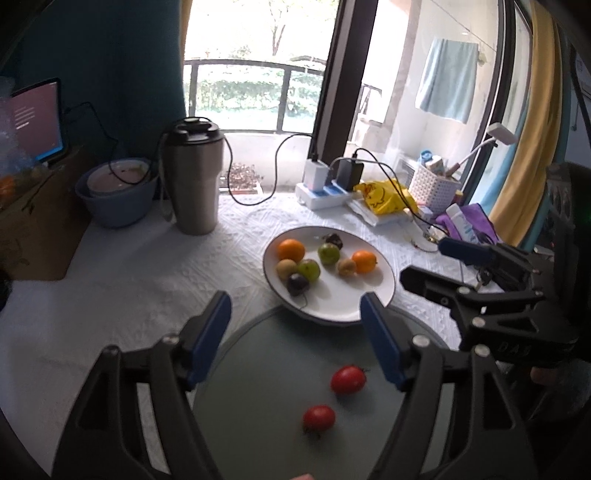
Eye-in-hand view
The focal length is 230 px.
real distance pixel (273, 127) to pixel (382, 81): 1.18 meters
Euclidean pixel (274, 225)–pixel (424, 171): 0.39 meters
Distance (pixel (138, 356), pixel (138, 206)): 0.32 meters
distance camera to pixel (273, 127): 1.84 meters
range to pixel (382, 81): 1.67 meters
pixel (155, 89) z distance from camera: 0.23 meters
depth of pixel (424, 171): 0.47 meters
